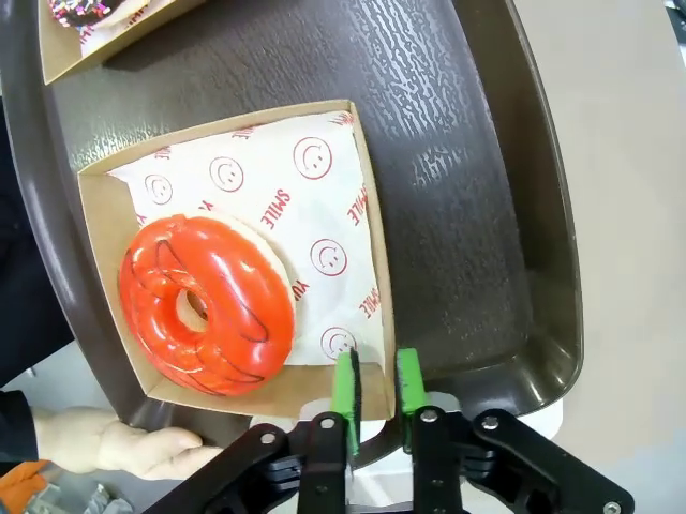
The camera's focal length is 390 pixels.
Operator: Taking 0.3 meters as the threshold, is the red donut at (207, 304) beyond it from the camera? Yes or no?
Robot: No.
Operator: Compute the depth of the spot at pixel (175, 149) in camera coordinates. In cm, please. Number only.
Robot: 16.6
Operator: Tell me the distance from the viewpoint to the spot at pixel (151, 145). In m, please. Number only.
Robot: 0.163
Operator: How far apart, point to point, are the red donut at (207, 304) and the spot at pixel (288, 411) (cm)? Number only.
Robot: 6.4
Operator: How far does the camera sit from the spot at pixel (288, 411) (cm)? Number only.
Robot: 17.3
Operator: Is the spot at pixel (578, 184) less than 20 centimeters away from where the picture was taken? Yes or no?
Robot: No.
